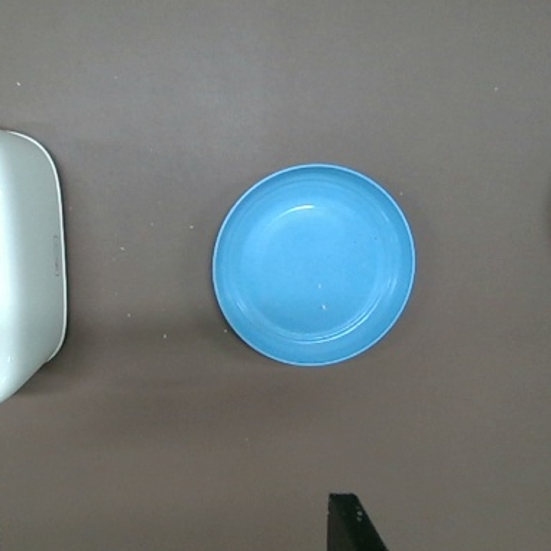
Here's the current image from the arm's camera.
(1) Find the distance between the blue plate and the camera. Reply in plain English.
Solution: The camera is 22.2 inches from the blue plate.
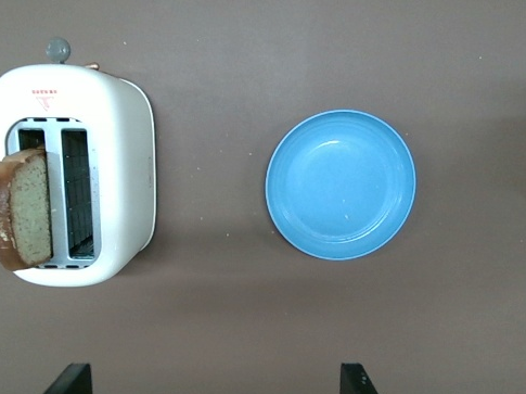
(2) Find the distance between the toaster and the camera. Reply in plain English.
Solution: The camera is 15.7 inches from the toaster.
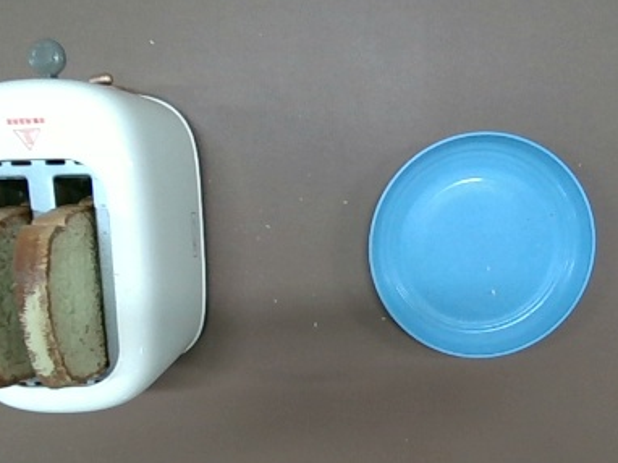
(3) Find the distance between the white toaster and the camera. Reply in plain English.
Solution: The camera is 15.5 inches from the white toaster.
